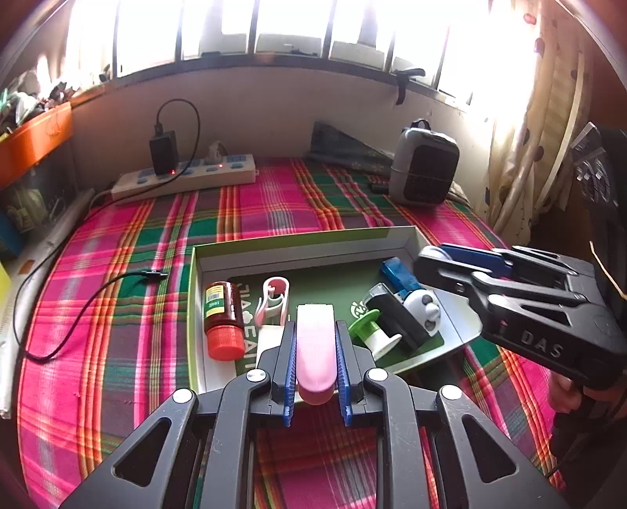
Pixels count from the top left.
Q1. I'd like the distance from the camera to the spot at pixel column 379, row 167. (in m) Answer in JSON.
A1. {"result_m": 0.443}

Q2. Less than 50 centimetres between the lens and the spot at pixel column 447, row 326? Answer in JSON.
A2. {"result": true}

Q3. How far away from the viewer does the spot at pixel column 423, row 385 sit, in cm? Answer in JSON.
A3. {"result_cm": 17.0}

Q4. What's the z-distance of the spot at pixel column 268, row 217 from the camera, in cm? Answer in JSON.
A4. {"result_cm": 29.4}

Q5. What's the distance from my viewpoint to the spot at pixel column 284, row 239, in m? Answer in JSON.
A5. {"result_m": 0.225}

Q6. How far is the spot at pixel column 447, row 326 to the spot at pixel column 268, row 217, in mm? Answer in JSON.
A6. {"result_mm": 241}

